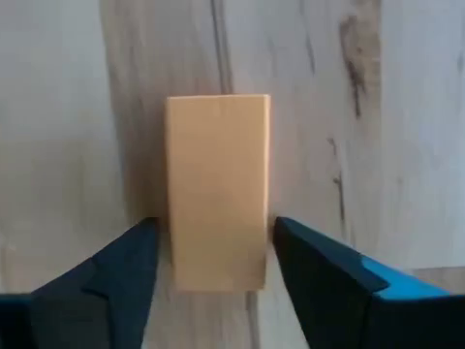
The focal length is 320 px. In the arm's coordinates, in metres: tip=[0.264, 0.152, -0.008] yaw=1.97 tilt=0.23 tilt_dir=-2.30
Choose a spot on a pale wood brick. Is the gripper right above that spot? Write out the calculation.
Pale wood brick: pixel (217, 184)
Where the gripper would land: (222, 229)
Error right in the image ≈ -0.002 m
Error up in the image ≈ 0.018 m
Image right, in the arm's axes = (cos(yaw), sin(yaw)) = (cos(1.97), sin(1.97)) = (-0.389, 0.921)
Image up, in the arm's axes = (-sin(yaw), cos(yaw)) = (-0.921, -0.389)
Move = error right × image right + error up × image up = -0.002 × (-0.389, 0.921) + 0.018 × (-0.921, -0.389) = (-0.016, -0.009) m
Target = tip + move = (0.264, 0.152) + (-0.016, -0.009) = (0.248, 0.143) m
Length of the move = √((-0.016)² + (-0.009)²) = 0.018 m
Lined up (within 0.02 m)? 0.018 < 0.02, so yes
